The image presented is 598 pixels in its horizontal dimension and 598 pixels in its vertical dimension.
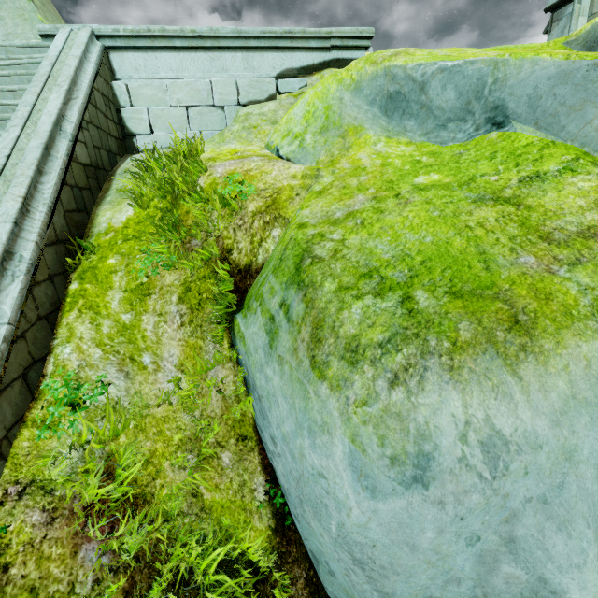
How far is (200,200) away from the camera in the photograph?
362cm

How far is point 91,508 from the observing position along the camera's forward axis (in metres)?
2.19

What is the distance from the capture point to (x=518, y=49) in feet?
16.5

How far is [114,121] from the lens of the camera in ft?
17.4

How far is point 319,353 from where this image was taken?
2.05 meters

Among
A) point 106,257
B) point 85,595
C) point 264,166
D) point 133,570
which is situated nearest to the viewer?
point 85,595

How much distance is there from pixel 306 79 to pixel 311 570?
7.45m

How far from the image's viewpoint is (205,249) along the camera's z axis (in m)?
3.21

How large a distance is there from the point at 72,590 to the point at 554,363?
10.6 feet

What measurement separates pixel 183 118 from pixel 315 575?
7.02 meters

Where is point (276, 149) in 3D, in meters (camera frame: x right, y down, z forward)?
(-0.34, -2.19, 4.39)

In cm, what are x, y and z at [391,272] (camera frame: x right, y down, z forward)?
(68, -20, 222)

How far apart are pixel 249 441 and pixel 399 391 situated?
5.88 feet

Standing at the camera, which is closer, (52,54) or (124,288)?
(124,288)

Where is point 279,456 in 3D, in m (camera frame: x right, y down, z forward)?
(-0.16, 1.31, 2.48)

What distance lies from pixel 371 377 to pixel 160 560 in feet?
6.91

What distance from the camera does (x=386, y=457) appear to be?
66.4 inches

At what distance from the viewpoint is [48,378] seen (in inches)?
103

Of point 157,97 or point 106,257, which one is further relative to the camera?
point 157,97

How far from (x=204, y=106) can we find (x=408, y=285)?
225 inches

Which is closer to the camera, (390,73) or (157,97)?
(390,73)

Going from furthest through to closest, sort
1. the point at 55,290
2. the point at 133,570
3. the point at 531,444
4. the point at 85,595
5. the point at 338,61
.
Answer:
1. the point at 338,61
2. the point at 55,290
3. the point at 133,570
4. the point at 85,595
5. the point at 531,444

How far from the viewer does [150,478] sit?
2.47 metres
